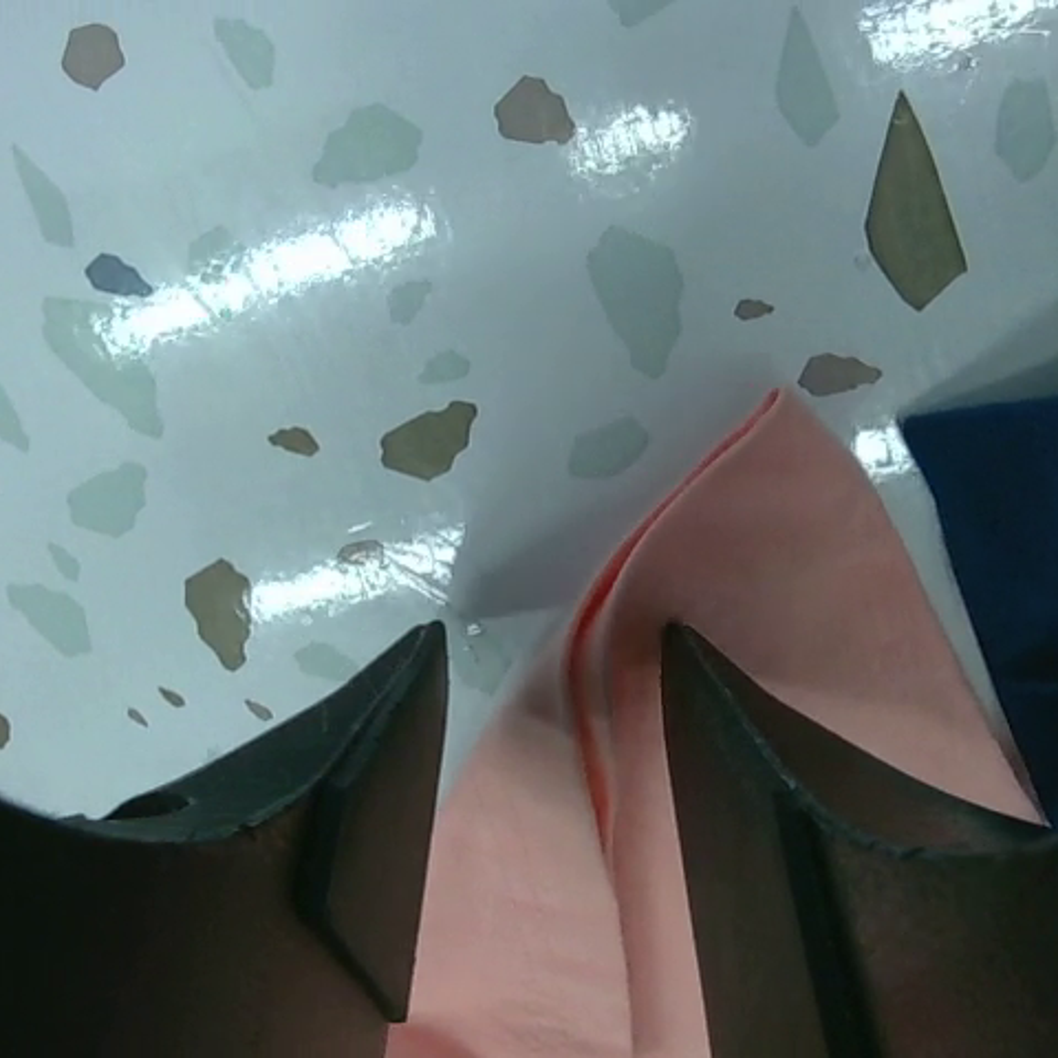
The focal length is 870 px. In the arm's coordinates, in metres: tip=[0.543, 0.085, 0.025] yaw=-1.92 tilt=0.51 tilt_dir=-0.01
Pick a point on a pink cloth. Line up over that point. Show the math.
Pink cloth: at (554, 935)
Spot straight below the gripper: (557, 631)
Gap right in the image ≈ -0.001 m
Gap up in the image ≈ -0.075 m
Image right, in the arm's axes = (cos(yaw), sin(yaw)) = (cos(-1.92), sin(-1.92)) = (-0.342, -0.940)
Image up, in the arm's axes = (-sin(yaw), cos(yaw)) = (0.940, -0.342)
Move = gap right * image right + gap up * image up = -0.001 * (-0.342, -0.940) + (-0.075) * (0.940, -0.342) = (-0.070, 0.027) m
Goal = tip + move = (0.543, 0.085) + (-0.070, 0.027) = (0.473, 0.112) m
Length of the move = sqrt((-0.070)^2 + 0.027^2) = 0.075 m
Lined up already (within 0.02 m)? 0.075 >= 0.02, so no
